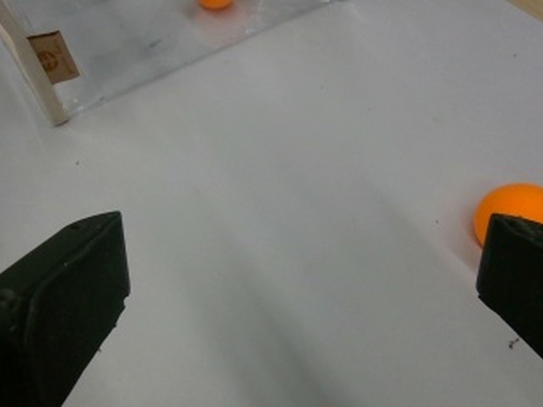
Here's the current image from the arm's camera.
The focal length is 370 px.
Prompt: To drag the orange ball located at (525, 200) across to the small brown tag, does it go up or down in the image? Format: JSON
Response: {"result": "up"}

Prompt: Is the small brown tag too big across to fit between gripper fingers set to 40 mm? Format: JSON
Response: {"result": false}

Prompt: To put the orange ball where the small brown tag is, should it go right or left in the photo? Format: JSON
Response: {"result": "left"}

